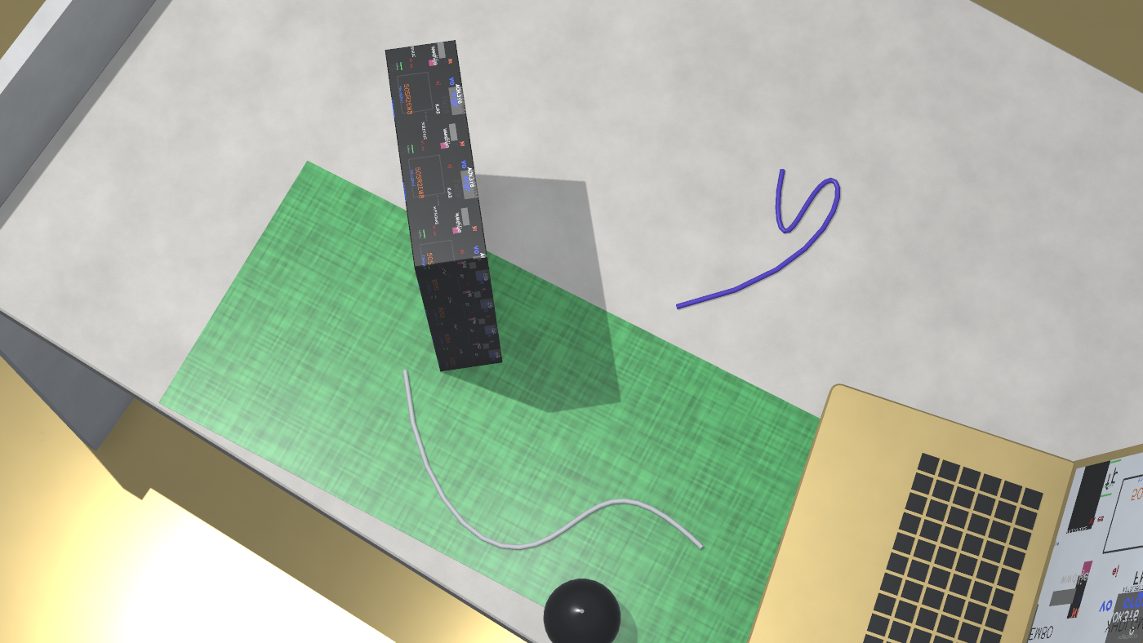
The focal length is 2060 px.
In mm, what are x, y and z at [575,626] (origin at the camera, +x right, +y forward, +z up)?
(3, 1730, -257)

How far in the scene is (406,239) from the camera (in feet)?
6.248

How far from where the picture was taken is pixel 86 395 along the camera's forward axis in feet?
7.770

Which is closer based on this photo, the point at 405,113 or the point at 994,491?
the point at 405,113

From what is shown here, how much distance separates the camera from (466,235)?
5.239 feet

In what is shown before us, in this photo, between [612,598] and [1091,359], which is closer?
[612,598]

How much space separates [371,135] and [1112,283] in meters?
0.701

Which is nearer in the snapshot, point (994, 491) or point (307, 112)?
point (994, 491)

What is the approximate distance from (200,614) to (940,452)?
100.6cm

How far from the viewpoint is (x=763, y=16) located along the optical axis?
1.971m

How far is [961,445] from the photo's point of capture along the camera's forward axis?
1.829 m

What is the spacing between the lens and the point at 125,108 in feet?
6.392

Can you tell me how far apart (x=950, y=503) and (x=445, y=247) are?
1.744 feet

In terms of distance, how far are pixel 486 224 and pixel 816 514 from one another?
0.406 m

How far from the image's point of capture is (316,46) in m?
1.966

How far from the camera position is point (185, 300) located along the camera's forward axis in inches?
74.38

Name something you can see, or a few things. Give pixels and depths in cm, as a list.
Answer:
- box (443, 204): 160.5 cm

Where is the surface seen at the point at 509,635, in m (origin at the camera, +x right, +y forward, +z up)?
(-0.074, 2.424, -0.370)
